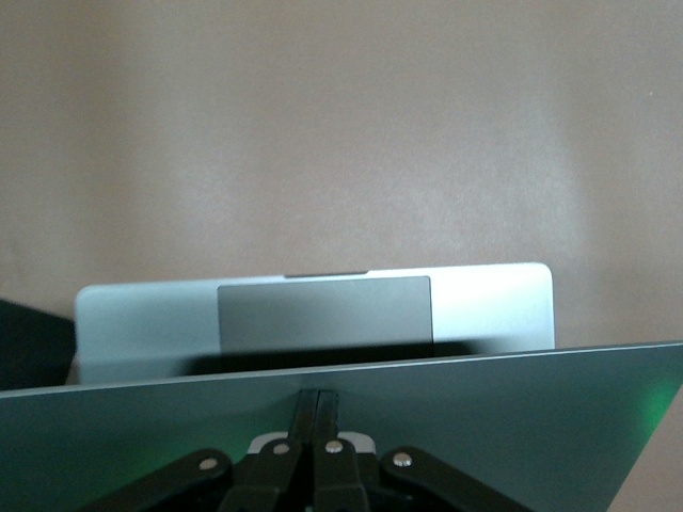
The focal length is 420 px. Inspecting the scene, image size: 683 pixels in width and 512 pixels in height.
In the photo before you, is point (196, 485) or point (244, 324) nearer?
point (196, 485)

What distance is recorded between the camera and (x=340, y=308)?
0.263 metres

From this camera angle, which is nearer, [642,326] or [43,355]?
[43,355]

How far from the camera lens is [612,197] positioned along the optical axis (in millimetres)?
288

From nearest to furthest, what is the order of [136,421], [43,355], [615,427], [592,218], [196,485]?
1. [196,485]
2. [136,421]
3. [615,427]
4. [43,355]
5. [592,218]

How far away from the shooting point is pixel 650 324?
0.289 metres

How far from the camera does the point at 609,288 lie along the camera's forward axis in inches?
11.28

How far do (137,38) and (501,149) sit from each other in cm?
24.8

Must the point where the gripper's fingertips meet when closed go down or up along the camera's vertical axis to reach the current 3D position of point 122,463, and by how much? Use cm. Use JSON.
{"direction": "down", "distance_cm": 1.9}

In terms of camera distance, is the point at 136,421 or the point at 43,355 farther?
the point at 43,355

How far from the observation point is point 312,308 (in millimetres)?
262

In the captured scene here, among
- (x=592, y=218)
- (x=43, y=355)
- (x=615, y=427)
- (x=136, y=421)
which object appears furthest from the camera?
(x=592, y=218)

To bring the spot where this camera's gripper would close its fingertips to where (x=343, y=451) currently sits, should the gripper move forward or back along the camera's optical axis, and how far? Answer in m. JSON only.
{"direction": "back", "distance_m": 0.050}

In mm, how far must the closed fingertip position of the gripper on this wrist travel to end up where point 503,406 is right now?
75

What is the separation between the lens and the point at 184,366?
25.3cm

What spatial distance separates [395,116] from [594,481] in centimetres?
23.1

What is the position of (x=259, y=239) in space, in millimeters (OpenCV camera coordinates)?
(-54, -14, 265)

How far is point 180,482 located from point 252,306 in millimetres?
159

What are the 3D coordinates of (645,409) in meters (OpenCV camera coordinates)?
(0.128, 0.063, 0.175)

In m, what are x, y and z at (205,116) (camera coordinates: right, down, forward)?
(-0.089, -0.092, 0.264)

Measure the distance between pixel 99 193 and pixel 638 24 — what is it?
15.14 inches

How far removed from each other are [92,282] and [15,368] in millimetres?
69

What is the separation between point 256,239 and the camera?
0.870 ft

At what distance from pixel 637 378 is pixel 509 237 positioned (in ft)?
0.426

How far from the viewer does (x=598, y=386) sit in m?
0.168

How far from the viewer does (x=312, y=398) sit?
0.502 feet

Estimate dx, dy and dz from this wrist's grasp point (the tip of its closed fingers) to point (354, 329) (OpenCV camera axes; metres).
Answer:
(0.017, -0.019, 0.100)
